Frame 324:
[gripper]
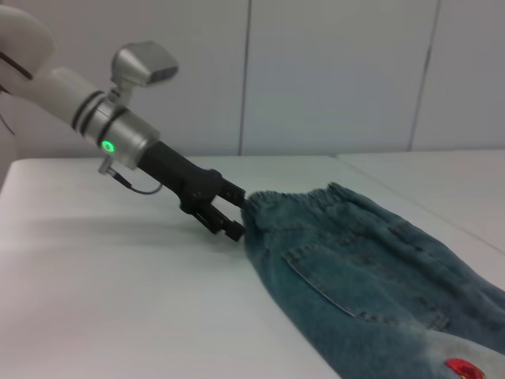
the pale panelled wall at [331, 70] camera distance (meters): 0.939
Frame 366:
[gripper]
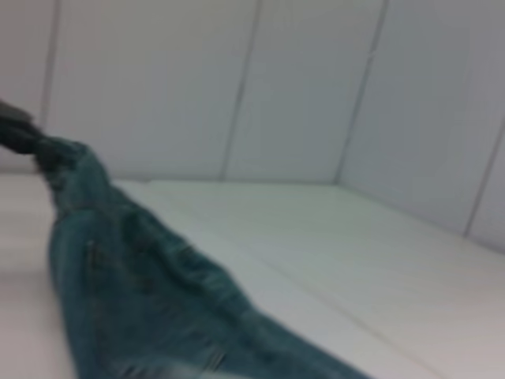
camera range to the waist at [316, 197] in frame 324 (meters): 0.618
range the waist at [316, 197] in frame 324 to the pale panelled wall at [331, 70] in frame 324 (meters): 0.409
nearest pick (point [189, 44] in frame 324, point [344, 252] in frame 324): point [344, 252] in frame 324
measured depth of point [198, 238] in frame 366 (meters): 0.730
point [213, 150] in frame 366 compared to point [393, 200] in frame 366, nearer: point [213, 150] in frame 366
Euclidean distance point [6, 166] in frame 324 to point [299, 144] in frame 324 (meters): 0.546
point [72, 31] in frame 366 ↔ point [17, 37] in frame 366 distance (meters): 0.085
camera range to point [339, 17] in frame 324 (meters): 0.901
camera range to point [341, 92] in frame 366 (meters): 1.229
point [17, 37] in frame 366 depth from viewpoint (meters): 0.748
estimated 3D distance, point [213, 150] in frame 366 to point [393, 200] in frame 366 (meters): 0.492
